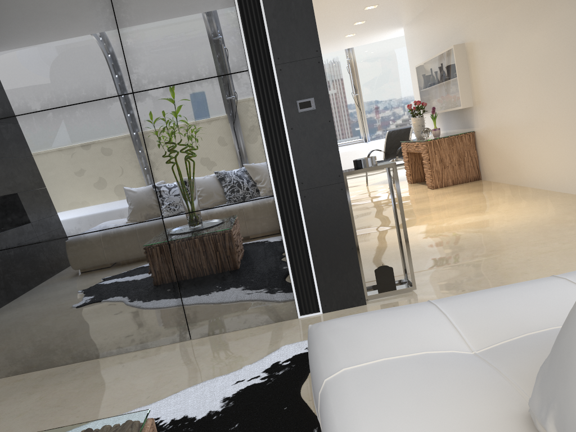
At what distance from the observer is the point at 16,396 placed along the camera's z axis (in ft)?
9.44

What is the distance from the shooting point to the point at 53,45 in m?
2.95

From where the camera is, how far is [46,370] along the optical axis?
3202mm

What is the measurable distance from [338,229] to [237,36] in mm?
1328

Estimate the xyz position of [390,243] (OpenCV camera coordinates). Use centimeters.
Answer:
(66, 18, 324)

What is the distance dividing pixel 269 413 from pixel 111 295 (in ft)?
4.93

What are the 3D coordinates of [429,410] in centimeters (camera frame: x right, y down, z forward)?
(31, 43, 110)

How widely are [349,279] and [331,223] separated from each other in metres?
0.39

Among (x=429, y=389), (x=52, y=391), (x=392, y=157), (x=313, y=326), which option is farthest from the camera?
(x=392, y=157)

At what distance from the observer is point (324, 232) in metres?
3.17

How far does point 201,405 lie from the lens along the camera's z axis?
232cm

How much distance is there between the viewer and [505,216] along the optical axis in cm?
494

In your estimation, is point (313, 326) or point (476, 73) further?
point (476, 73)

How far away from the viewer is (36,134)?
119 inches

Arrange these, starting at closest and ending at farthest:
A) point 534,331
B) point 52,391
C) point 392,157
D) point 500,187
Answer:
1. point 534,331
2. point 52,391
3. point 500,187
4. point 392,157

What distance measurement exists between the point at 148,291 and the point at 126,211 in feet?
1.71

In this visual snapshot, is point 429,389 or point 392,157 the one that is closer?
point 429,389

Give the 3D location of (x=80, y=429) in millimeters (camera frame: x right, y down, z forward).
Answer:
(-610, 626, 1463)

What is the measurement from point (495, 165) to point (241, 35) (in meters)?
5.15

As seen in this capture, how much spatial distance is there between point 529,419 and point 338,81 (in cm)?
1218

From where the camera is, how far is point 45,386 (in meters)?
2.94

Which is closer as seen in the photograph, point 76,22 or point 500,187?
point 76,22

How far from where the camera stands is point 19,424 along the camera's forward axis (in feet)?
8.25
